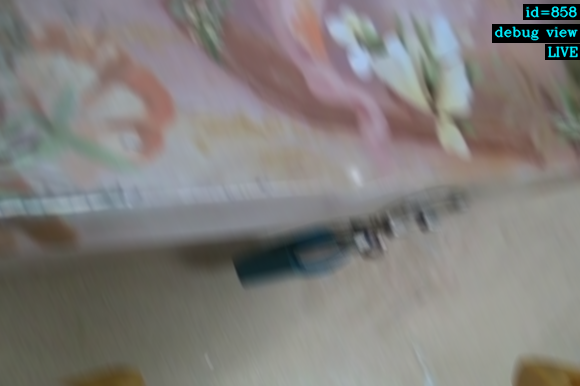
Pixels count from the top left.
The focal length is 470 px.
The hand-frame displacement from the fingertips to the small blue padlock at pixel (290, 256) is 0.9 cm left, 0.9 cm up and 3.5 cm forward.
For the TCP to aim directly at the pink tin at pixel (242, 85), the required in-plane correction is 1.3 cm left and 5.8 cm up.
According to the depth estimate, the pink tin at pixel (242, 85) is 7.0 cm from the camera.
